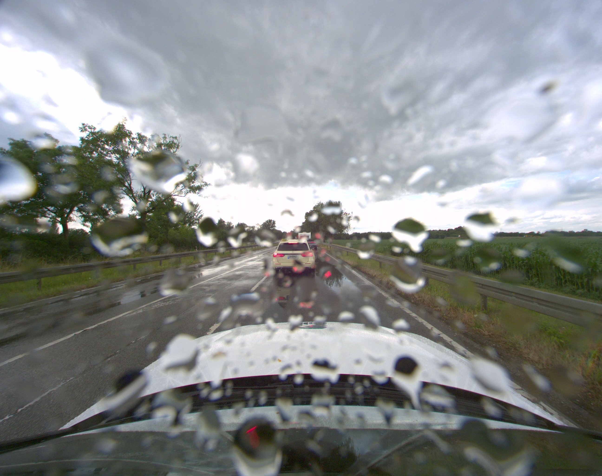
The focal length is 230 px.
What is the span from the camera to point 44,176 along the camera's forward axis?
23.2m

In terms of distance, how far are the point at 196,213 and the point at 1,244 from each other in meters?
38.7

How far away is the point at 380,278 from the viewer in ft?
26.3

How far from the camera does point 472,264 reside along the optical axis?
583 inches

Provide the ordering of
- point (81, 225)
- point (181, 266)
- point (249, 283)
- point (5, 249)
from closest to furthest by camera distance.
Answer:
point (249, 283)
point (181, 266)
point (5, 249)
point (81, 225)

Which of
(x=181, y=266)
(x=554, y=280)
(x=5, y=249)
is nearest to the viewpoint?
(x=554, y=280)

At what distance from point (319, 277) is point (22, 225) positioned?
2865 centimetres

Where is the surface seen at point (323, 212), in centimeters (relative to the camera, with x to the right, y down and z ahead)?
(458, -607, 5777)

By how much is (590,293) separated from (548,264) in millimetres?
2005

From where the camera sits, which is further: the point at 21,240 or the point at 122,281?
the point at 21,240

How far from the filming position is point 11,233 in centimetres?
2040

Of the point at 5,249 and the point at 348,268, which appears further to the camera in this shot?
the point at 5,249

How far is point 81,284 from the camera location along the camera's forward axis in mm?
8743

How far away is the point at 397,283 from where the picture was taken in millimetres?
6896

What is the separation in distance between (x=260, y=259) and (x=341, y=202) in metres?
42.8

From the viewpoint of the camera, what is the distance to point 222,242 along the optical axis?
2109 inches

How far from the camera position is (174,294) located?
252 inches

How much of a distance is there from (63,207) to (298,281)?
982 inches

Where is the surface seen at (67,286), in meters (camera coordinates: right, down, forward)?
(-8.44, 1.74, 7.99)

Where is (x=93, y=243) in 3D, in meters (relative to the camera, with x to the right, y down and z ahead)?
(-24.80, 0.85, 26.45)

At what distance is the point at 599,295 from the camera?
7.82m

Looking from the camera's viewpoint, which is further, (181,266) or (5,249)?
(5,249)

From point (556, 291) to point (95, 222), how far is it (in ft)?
113
